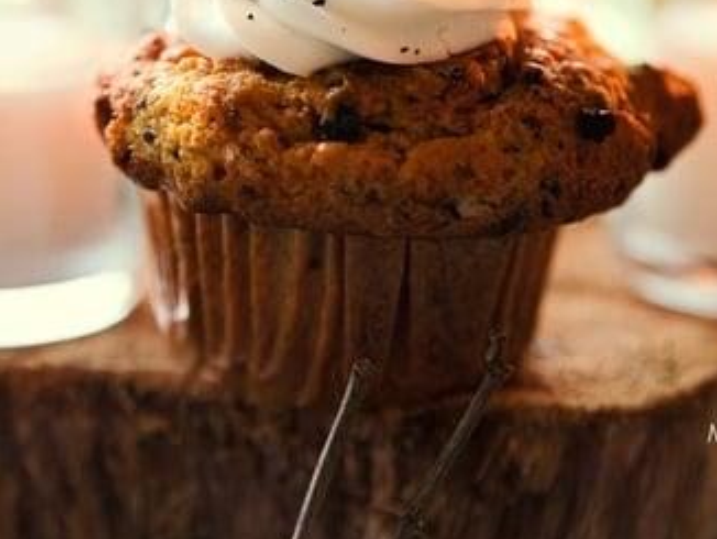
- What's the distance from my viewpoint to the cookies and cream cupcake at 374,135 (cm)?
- 34.4 centimeters
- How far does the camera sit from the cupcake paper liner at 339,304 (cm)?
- 36.1 centimeters
